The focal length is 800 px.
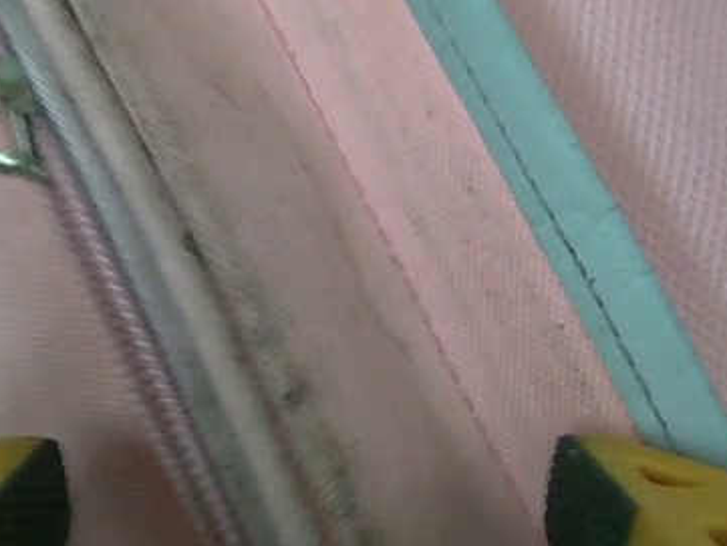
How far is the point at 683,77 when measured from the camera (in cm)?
9.8

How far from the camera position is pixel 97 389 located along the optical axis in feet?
0.320

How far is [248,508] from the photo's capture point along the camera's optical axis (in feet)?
0.287

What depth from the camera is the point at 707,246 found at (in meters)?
0.099

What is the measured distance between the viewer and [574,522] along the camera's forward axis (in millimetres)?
91

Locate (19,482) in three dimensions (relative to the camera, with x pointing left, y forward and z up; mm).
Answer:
(35, 81, -21)

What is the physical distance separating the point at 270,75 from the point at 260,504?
0.053 metres

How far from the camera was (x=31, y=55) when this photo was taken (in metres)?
0.088

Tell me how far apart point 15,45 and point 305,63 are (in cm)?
3.7

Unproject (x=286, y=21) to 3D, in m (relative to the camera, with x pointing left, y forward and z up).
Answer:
(0.010, 0.103, 0.034)

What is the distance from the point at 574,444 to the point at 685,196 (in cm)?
3.3

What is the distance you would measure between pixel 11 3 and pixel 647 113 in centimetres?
7.8

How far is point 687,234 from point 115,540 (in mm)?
79

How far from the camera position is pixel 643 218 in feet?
0.325

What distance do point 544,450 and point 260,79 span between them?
0.060 metres

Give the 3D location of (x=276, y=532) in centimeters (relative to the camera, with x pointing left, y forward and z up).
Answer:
(0.9, 8.8, -2.8)

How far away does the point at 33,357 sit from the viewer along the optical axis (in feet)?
0.325

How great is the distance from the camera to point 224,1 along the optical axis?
102 mm
